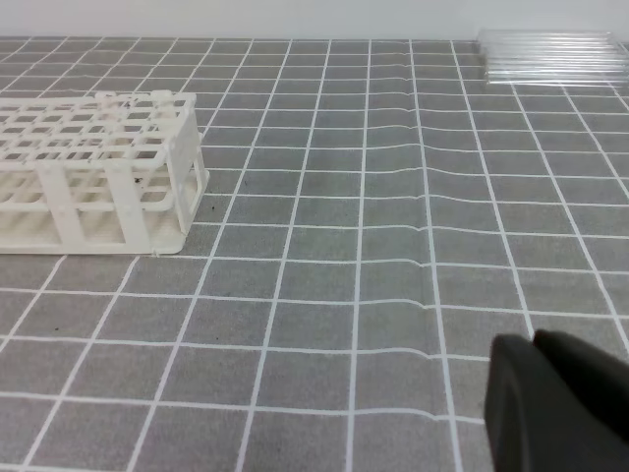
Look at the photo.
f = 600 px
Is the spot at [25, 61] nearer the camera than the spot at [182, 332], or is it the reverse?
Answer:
Closer: the spot at [182, 332]
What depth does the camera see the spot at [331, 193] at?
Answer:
The spot at [331, 193] sits about 44.0 centimetres away.
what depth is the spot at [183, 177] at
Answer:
Looks like 38.3 centimetres.
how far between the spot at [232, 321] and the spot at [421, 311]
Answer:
~10.6 centimetres
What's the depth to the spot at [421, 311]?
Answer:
Close to 33.7 centimetres.
